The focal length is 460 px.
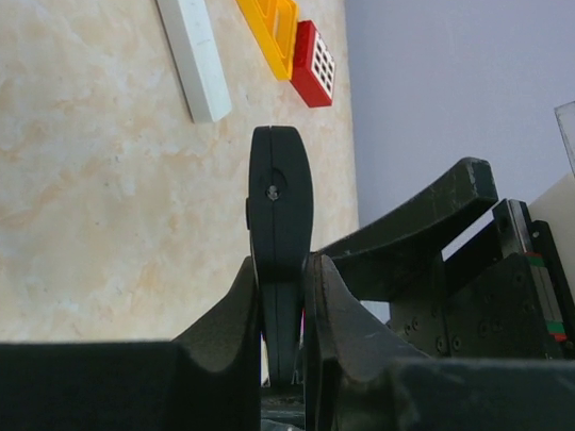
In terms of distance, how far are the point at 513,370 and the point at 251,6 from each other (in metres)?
0.467

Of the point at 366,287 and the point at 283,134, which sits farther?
the point at 366,287

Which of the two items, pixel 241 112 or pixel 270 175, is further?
pixel 241 112

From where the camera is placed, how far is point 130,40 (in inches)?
12.32

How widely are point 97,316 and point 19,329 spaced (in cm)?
5.2

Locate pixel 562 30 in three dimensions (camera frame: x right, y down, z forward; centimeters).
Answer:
(42.8, -28.8, 69.8)

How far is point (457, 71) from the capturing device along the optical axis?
772mm

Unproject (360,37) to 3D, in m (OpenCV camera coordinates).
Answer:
(0.132, -0.322, 0.822)

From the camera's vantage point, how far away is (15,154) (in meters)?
0.239

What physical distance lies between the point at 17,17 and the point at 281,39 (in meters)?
0.324

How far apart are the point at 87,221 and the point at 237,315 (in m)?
0.217

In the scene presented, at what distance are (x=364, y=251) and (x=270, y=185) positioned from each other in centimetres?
10.3

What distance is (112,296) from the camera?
0.303 metres

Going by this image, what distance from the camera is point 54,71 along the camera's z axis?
10.22 inches

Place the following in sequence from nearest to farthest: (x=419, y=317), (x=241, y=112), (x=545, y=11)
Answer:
(x=419, y=317) → (x=241, y=112) → (x=545, y=11)

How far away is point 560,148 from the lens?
738mm

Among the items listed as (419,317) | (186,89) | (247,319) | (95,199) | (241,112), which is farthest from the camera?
(241,112)

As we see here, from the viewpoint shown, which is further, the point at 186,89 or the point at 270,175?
the point at 186,89

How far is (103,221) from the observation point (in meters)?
0.296

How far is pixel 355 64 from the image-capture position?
83.7 cm

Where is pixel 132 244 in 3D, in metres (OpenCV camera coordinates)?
(-0.107, 0.020, 0.319)

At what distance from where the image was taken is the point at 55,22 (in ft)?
0.853

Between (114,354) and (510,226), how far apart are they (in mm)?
162
